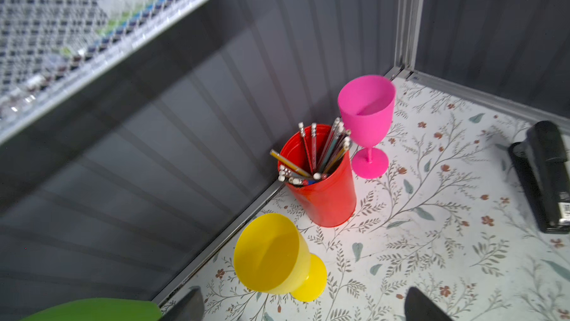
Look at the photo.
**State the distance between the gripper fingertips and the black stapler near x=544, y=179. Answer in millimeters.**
412 mm from the fingertips.

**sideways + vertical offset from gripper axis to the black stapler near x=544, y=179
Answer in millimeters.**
Go 353 mm to the right and 50 mm down.

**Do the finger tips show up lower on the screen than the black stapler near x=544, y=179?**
Yes.

